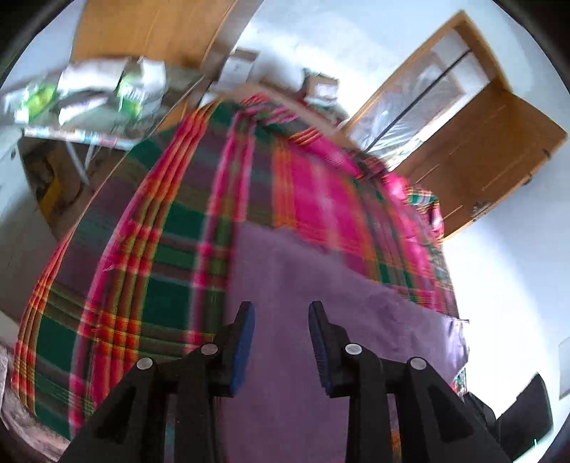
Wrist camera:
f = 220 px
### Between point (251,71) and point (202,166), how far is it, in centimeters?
As the crow flies, point (202,166) to point (251,71) is 128.8 centimeters.

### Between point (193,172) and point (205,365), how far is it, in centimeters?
As the crow flies, point (205,365) to point (193,172) is 20.4 centimeters.

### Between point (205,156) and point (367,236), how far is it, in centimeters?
As the crow flies, point (367,236) to point (205,156) is 26.5 centimeters.

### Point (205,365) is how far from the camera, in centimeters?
Measured from the camera, point (205,365) is 6.8 centimeters away.

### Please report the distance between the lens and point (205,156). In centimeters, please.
Point (205,156) lies at roughly 23.5 centimeters from the camera.

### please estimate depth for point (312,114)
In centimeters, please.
The camera sees point (312,114) at a depth of 52.2 centimeters.

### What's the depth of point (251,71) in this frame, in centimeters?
The camera sees point (251,71) at a depth of 100.9 centimeters.

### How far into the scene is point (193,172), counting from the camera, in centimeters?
The distance between the camera and point (193,172) comes out to 21.4 centimeters.

